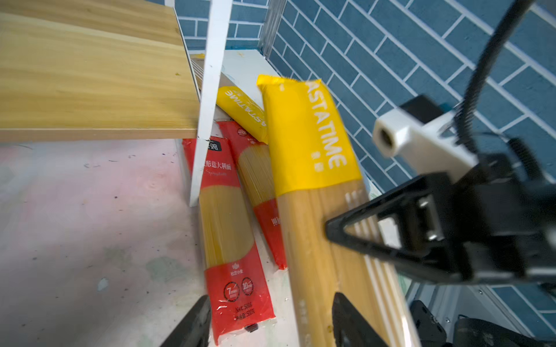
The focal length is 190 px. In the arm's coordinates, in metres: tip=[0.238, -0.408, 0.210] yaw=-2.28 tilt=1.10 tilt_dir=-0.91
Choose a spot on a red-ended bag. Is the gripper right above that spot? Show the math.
Red-ended bag: pixel (226, 229)
Where the gripper would land: (214, 313)
Offset right in the picture ≈ -0.004 m
Offset up in the picture ≈ 0.092 m
Picture right, in the arm's axes = (cos(yaw), sin(yaw)) = (cos(-2.28), sin(-2.28)) = (-0.651, -0.759)
Picture up, in the arm's axes = (-sin(yaw), cos(yaw)) = (0.759, -0.651)
Move = offset right × picture right + offset up × picture up = -0.004 × (-0.651, -0.759) + 0.092 × (0.759, -0.651) = (0.072, -0.057) m
Target = tip + move = (0.238, -0.408) + (0.072, -0.057) = (0.310, -0.465) m
Length of the move = √(0.072² + (-0.057)²) = 0.092 m
Lined up (within 0.02 m)? 0.092 ≥ 0.02, so no
